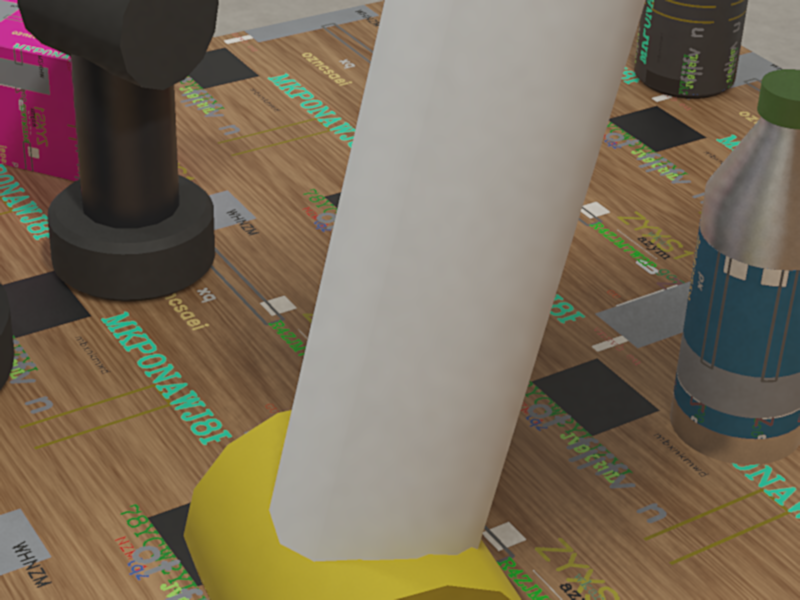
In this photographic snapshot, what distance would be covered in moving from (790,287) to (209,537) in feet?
1.00

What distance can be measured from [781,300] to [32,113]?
44.6cm

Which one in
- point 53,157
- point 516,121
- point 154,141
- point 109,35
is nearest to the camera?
point 516,121

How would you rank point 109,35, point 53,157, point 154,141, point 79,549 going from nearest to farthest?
point 79,549
point 109,35
point 154,141
point 53,157

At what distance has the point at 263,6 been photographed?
3.22 meters

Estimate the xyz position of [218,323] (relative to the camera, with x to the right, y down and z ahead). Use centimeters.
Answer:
(-9.1, 1.2, 84.5)

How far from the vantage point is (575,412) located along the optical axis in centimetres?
79.4

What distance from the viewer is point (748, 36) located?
318.3cm

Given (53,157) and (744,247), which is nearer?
(744,247)

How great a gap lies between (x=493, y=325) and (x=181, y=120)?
617mm

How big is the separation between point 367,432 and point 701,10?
25.53 inches

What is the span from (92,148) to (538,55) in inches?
18.40

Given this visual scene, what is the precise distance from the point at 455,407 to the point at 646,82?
66.7 centimetres

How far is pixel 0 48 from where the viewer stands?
928 mm

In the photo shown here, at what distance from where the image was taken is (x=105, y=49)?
780 millimetres

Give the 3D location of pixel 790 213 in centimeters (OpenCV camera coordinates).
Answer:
(16.2, -3.6, 69.6)

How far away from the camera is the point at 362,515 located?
0.47 meters

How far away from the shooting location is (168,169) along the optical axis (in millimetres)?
847

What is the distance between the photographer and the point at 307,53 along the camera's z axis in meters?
1.11

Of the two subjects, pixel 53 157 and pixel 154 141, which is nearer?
pixel 154 141

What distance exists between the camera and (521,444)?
0.77m

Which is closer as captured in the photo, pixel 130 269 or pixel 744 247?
pixel 744 247

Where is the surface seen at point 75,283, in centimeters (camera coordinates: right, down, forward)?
(-16.6, -0.8, 85.7)
